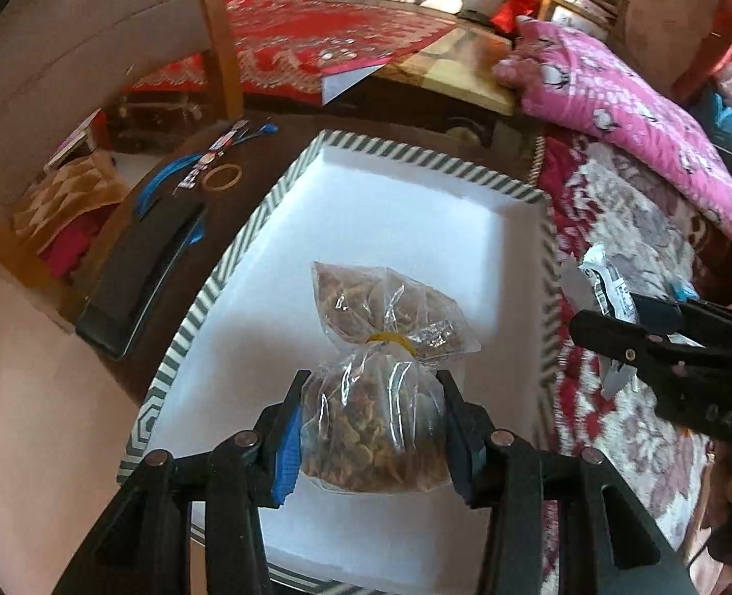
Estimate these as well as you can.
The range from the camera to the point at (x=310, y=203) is 0.261 meters.
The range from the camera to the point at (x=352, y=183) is 0.281 meters.
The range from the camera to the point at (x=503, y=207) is 0.275 meters.
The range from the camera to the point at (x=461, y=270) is 0.241 meters.
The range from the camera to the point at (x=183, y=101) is 0.651 meters.
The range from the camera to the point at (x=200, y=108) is 0.663 meters.
